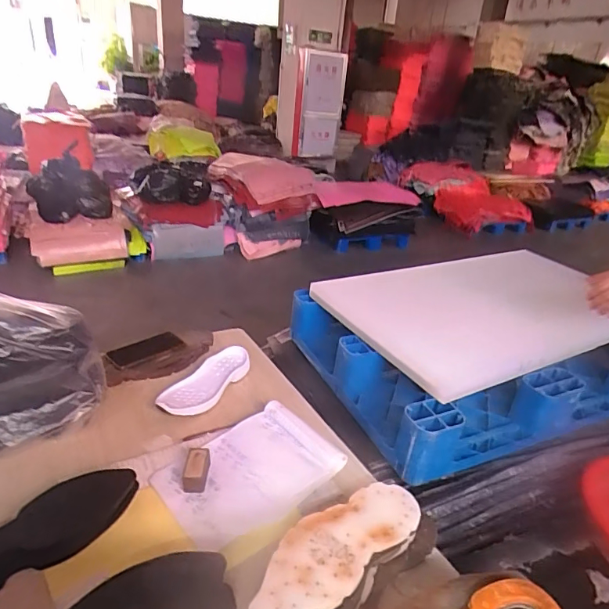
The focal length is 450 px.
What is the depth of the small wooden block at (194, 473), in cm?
77.8
